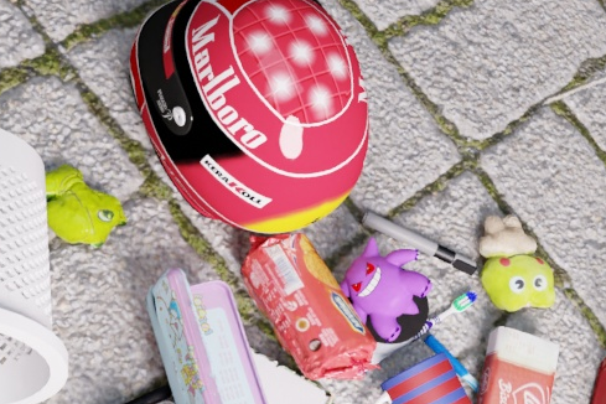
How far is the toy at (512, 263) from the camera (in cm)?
127.5
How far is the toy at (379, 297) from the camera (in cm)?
113.8
